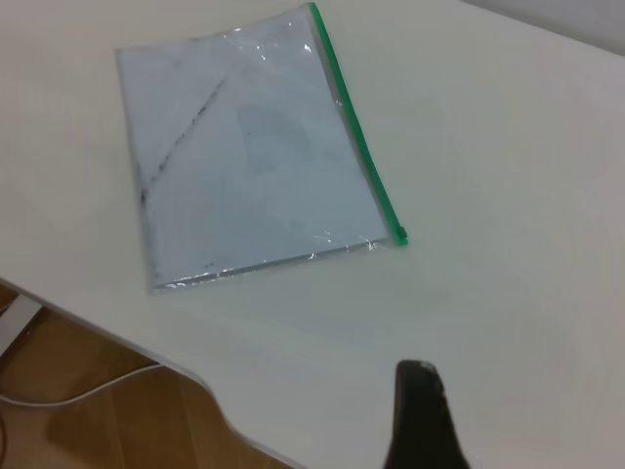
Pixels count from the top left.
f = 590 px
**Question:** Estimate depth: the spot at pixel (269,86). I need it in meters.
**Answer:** 0.657

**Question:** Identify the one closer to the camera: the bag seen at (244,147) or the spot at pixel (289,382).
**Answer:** spot at pixel (289,382)

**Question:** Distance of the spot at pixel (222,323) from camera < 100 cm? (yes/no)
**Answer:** yes

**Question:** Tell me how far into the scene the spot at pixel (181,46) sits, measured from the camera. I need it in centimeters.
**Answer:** 68.6

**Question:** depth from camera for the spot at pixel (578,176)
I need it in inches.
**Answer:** 24.0

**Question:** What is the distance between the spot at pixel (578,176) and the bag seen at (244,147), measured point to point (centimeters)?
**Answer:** 34.1

